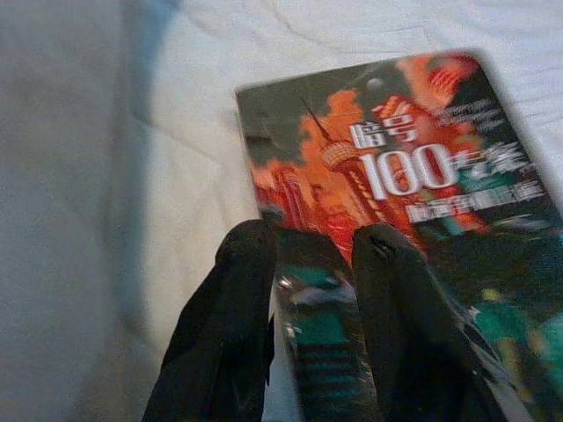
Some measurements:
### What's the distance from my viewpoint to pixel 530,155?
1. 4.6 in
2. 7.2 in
2. 7.2 in

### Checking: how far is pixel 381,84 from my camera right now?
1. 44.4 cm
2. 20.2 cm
2. 20.2 cm

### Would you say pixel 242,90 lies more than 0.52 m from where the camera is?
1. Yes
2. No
2. No

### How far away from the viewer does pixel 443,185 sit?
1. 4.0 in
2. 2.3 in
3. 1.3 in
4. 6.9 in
4. 6.9 in

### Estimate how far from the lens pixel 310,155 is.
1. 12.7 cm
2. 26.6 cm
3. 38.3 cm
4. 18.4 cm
4. 18.4 cm

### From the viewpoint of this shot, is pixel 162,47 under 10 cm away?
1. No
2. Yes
1. No

